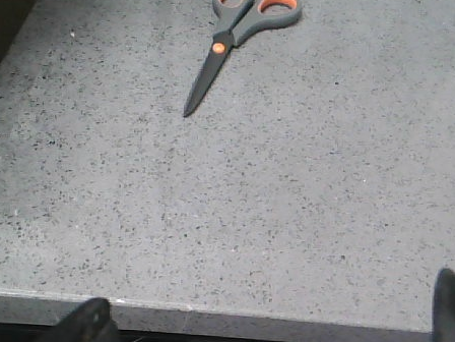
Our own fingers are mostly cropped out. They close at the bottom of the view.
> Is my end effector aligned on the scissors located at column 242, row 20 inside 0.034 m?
Nope.
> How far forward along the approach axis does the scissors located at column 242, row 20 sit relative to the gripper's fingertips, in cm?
Roughly 37.4 cm ahead of the tips.
